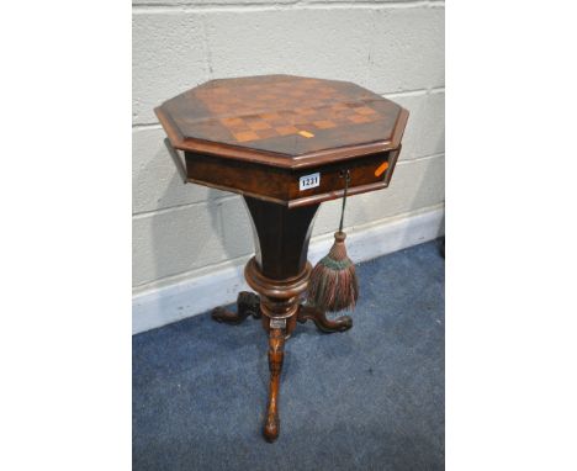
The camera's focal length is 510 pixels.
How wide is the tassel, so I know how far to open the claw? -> For the tassel, the width is 91 millimeters.
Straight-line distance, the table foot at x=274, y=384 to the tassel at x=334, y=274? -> The direct distance between the table foot at x=274, y=384 and the tassel at x=334, y=274 works out to 330 millimeters.
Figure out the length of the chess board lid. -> In real life, the chess board lid is about 438 millimeters long.
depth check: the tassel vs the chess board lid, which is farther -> Between the tassel and the chess board lid, the greater distance from the camera belongs to the tassel.
